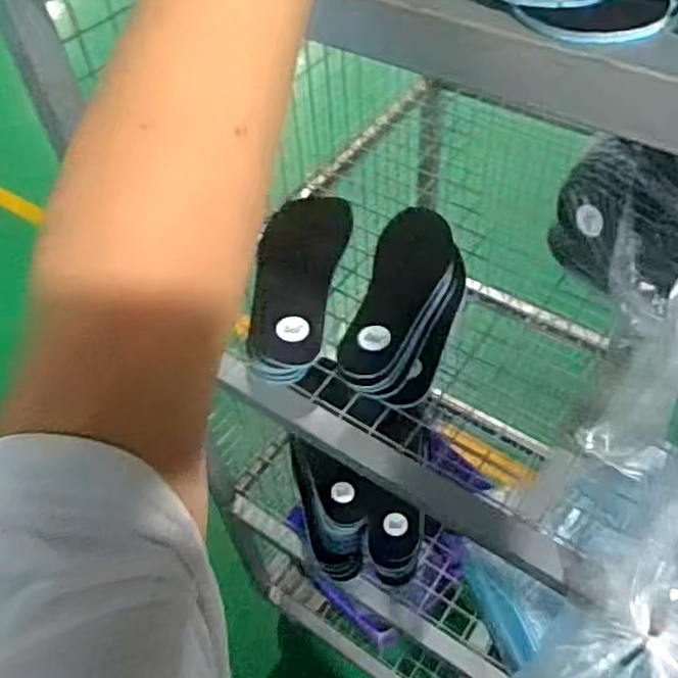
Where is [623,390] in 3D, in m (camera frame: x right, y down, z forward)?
(0.228, 0.041, 0.547)

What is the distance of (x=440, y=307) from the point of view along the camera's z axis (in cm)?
62.3

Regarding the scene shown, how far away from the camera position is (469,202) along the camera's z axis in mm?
738

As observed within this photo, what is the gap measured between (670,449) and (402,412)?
20.8 centimetres

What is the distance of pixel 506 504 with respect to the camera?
1.722ft

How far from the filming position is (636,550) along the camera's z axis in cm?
45.0

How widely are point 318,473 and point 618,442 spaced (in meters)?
0.42

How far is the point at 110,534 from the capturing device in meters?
0.19

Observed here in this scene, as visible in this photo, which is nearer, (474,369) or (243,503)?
(474,369)

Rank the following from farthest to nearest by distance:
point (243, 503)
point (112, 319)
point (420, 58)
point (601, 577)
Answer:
1. point (243, 503)
2. point (601, 577)
3. point (420, 58)
4. point (112, 319)

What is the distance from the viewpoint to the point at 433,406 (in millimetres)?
583

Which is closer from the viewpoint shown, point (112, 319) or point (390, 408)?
point (112, 319)

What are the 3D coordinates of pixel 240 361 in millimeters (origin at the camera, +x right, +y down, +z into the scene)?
(-88, 20, 608)

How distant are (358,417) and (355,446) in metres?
0.03

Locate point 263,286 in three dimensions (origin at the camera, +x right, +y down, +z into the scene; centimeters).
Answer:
(-7.2, -5.1, 65.7)

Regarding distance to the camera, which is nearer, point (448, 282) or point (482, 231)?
point (448, 282)

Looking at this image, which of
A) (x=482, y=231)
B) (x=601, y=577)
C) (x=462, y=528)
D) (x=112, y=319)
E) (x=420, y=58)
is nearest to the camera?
(x=112, y=319)

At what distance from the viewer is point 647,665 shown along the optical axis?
0.45 metres

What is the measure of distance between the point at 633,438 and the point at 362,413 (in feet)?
0.70

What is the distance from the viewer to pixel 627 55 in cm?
22.5

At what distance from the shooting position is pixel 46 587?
176mm

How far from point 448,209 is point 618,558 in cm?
41.4

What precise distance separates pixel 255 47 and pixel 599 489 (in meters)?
0.44
